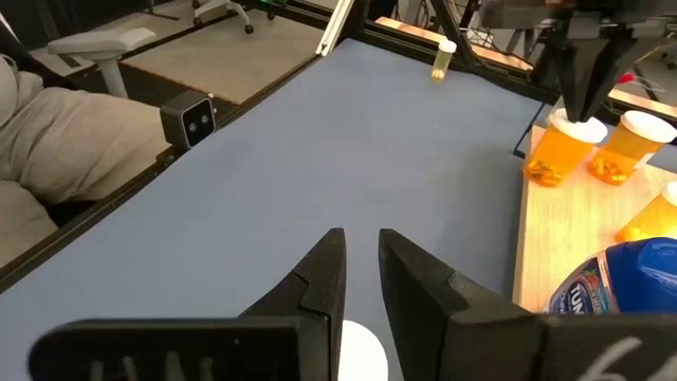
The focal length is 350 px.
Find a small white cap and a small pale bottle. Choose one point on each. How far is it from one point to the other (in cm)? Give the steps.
Small white cap: pixel (586, 131), depth ≈ 31.8 cm
Small pale bottle: pixel (447, 46), depth ≈ 55.0 cm
Difference in the image plane ≈ 18.4 cm
Depth difference = 55.0 - 31.8 = 23.2 cm
Straight-line distance = √(difference in the image plane² + depth difference²) = √(18.4² + 23.2²) = 29.6 cm
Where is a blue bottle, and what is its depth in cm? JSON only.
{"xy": [624, 282], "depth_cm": 17.0}
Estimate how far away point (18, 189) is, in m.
0.51
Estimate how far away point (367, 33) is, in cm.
66.2
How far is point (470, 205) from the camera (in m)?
0.39
